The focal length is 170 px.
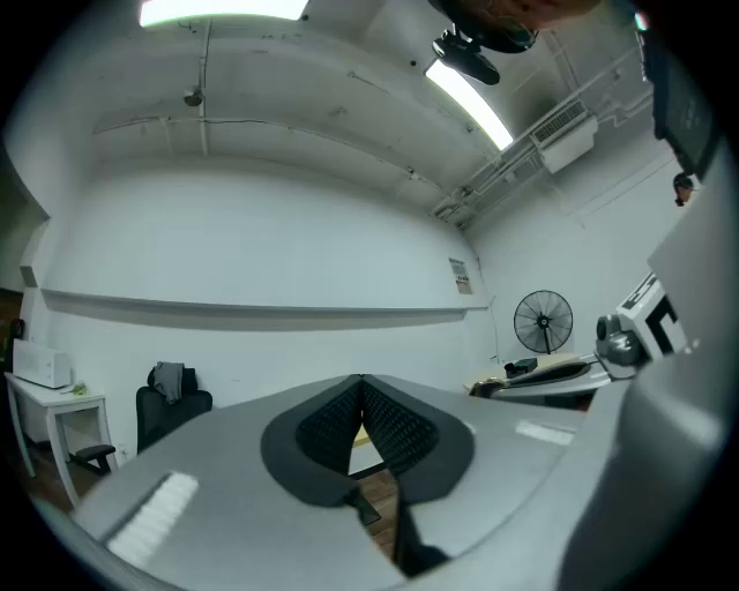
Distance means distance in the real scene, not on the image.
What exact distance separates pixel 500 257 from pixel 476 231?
769 millimetres

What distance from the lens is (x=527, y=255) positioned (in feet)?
7.16

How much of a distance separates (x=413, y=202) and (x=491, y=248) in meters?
1.66

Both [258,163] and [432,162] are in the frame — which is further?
[432,162]

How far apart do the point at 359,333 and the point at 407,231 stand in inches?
57.13

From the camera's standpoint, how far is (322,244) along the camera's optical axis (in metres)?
1.49

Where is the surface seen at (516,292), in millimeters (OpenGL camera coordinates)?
(2357, 5, -2292)

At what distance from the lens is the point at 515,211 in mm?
2335

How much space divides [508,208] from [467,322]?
2219 millimetres

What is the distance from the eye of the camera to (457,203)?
8.343 feet

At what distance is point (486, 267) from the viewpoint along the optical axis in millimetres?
2798

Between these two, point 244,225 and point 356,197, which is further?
point 356,197

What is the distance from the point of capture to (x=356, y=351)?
1459 millimetres

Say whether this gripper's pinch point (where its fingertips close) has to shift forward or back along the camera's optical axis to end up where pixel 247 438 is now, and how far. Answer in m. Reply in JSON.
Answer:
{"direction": "back", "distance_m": 0.069}

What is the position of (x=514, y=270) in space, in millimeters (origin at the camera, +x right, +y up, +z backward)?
(2381, 365, -2357)

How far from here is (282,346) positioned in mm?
1191

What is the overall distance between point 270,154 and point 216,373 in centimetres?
218.3

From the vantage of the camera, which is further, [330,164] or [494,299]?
[494,299]

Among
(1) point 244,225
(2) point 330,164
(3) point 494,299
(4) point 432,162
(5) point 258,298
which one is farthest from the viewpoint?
(3) point 494,299

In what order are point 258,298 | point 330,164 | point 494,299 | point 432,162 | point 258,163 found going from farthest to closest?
point 494,299 → point 432,162 → point 330,164 → point 258,163 → point 258,298

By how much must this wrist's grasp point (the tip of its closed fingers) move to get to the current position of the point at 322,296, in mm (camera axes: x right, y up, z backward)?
(-364, 29, -1207)

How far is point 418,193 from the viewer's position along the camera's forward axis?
2.35 meters

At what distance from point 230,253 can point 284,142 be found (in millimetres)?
1382

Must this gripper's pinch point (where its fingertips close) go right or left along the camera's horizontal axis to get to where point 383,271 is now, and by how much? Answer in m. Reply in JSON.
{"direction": "right", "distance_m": 0.141}

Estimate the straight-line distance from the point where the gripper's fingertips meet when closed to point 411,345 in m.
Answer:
1.78

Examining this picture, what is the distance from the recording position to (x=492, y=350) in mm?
2451

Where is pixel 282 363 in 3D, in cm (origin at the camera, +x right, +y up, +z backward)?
(-63.5, -51.6, -115.2)
